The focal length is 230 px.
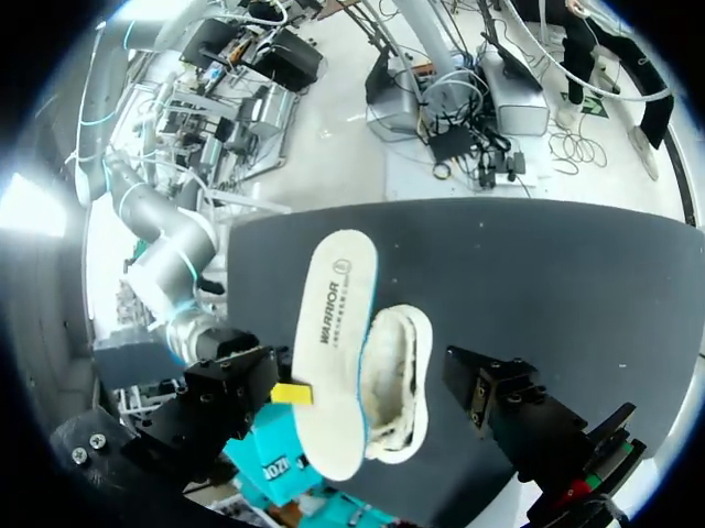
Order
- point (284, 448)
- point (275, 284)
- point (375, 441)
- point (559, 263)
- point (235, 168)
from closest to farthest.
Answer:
point (559, 263) < point (375, 441) < point (284, 448) < point (275, 284) < point (235, 168)

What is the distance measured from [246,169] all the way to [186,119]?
2.01 meters

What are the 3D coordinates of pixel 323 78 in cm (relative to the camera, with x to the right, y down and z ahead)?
(-31.6, -170.4, 152.7)

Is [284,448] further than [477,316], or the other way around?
[284,448]

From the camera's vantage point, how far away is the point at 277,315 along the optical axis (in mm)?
494

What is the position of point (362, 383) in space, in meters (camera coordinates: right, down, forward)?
(0.005, 0.147, 0.279)

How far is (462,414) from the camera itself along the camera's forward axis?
268 millimetres

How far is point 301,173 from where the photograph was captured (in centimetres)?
156.2

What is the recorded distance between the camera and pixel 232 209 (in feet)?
6.73

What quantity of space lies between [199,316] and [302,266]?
221 millimetres

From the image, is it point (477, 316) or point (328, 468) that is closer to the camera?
point (328, 468)

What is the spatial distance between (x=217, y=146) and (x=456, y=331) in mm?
3441

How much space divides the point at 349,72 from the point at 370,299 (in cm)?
201.9

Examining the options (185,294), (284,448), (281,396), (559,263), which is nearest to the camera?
(281,396)

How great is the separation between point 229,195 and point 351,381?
1.38m

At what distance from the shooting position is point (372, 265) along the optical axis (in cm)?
17.0

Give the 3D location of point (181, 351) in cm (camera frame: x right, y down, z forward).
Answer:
(-26.0, 11.9, 25.2)

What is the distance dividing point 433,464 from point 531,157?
1.09m

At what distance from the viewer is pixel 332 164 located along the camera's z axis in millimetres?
1402

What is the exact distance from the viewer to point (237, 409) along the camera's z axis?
62mm

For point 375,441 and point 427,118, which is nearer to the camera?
point 375,441

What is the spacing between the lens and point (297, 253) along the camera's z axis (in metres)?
0.46

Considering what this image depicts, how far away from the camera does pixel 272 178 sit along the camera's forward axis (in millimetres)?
1758
